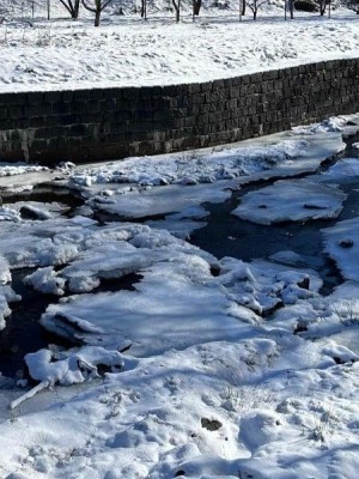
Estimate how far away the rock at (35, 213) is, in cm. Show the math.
Edges: (19, 210), (51, 216)
Real size ~ 37.3 cm
Size in pixels = sqrt((51 - 19)**2 + (216 - 210)**2) = 33 px
Focal length ~ 890 px
Distance = focal length * real size / size in pixels = 890 * 37.3 / 33 = 1006.0 cm
